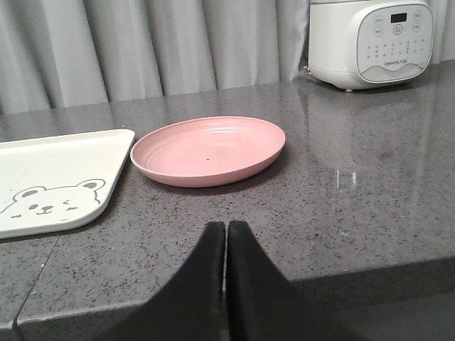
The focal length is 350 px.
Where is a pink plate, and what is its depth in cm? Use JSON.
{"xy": [207, 152], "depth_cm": 47.8}
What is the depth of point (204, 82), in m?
0.847
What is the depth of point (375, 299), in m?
0.279
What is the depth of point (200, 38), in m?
0.797
